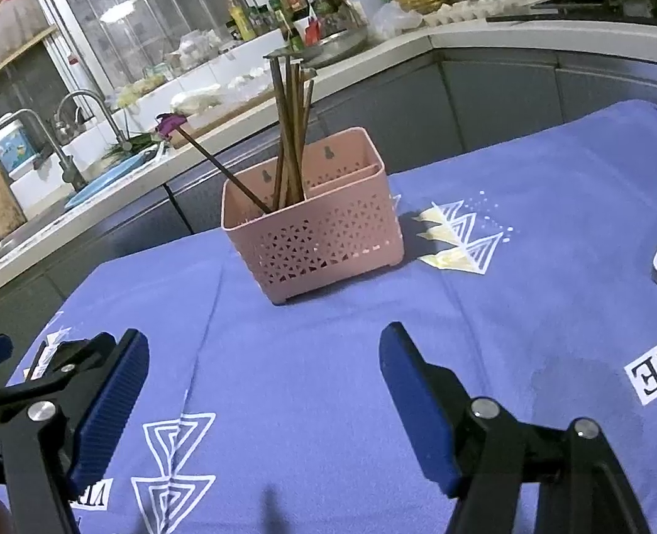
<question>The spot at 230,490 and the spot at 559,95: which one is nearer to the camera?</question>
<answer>Closer: the spot at 230,490</answer>
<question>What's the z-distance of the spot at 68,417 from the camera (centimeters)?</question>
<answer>7.0 cm from the camera.</answer>
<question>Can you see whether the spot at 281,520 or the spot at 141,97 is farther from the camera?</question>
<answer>The spot at 141,97 is deeper.</answer>
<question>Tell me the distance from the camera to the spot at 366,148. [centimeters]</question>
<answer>It's 40.3 cm away.</answer>
